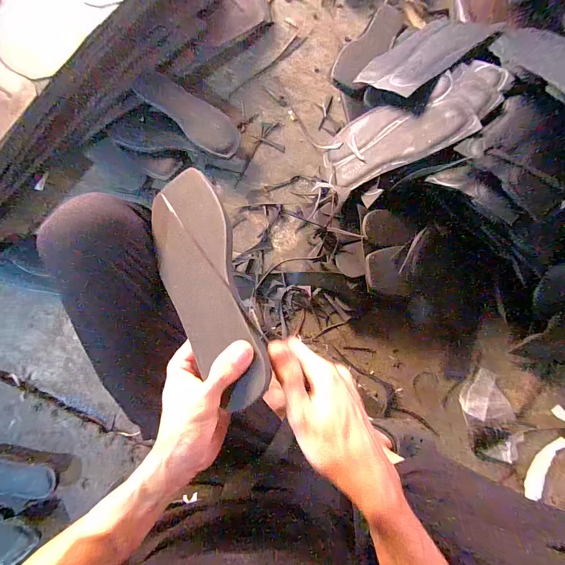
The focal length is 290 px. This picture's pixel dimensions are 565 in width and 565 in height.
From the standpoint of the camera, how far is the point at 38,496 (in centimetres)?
59.5

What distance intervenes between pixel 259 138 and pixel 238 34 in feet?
0.797

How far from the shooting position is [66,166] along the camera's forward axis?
642 millimetres

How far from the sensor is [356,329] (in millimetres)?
634

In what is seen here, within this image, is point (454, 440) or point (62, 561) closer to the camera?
point (62, 561)

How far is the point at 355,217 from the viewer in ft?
1.873

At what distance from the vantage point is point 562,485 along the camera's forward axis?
2.070 feet

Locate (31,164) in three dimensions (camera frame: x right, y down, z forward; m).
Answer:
(-0.525, -0.248, 0.606)

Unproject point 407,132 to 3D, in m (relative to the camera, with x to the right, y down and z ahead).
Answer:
(0.227, -0.272, 0.525)

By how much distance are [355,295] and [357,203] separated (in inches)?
7.52

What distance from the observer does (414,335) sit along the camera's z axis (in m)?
0.633

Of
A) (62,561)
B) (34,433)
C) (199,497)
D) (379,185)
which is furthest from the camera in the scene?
(34,433)

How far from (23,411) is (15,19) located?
2.617 feet

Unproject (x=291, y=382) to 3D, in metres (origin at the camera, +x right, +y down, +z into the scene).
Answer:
(0.008, 0.090, 0.261)

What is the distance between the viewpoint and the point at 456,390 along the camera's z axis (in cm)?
63.3

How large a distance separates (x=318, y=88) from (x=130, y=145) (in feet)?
1.482

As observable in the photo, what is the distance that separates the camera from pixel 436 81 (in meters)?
0.517

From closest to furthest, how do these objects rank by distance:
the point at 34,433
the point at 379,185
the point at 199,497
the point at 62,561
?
the point at 62,561 < the point at 199,497 < the point at 379,185 < the point at 34,433

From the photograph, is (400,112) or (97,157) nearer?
(400,112)

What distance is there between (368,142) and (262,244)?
0.971 ft

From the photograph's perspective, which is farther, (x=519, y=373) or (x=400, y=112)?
(x=519, y=373)

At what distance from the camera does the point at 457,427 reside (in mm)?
630

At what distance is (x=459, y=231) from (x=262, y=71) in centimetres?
56.4
